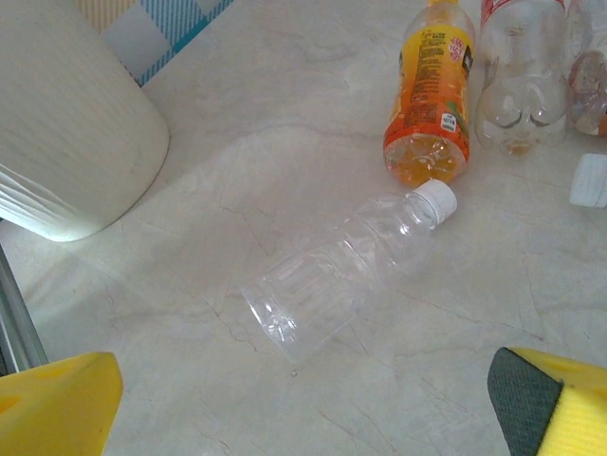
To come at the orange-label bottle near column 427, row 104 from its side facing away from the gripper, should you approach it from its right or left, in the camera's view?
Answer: right
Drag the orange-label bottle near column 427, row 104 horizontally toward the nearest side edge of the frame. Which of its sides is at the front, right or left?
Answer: right
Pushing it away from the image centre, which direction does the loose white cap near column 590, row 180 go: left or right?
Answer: right
